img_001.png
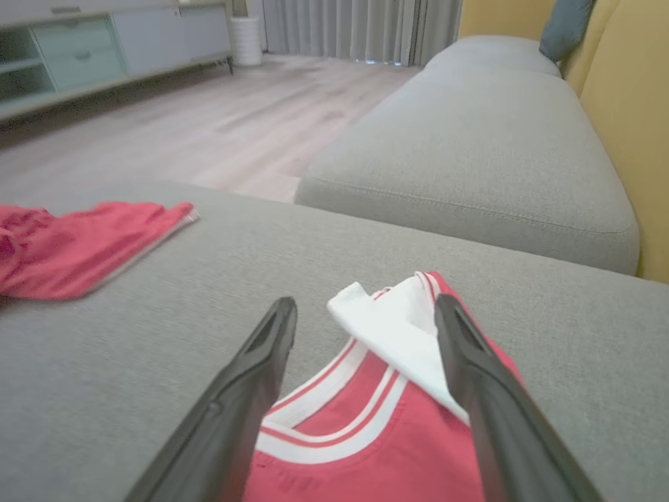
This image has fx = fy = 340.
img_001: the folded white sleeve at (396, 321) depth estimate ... 8.5 inches
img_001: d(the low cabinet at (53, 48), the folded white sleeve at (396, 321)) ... 92.8 inches
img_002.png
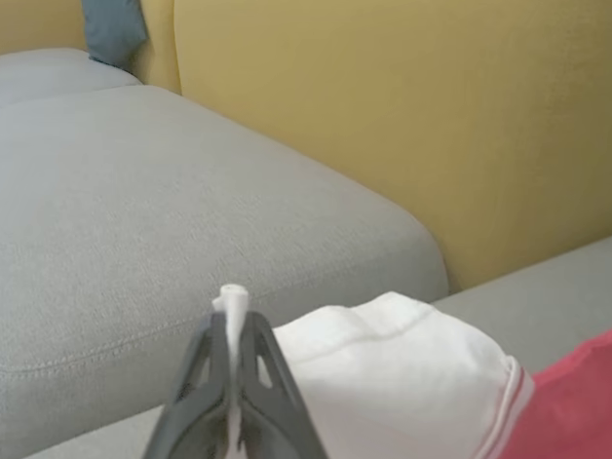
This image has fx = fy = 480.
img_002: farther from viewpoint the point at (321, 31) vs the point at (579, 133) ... the point at (321, 31)
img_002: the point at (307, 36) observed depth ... 32.4 inches
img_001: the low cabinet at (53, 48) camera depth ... 70.5 inches
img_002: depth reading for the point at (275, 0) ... 34.9 inches
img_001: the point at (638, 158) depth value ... 22.5 inches
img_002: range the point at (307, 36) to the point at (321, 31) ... 1.4 inches
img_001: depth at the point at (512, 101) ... 33.3 inches
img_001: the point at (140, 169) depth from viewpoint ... 57.4 inches
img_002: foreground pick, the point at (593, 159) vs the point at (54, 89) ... the point at (593, 159)
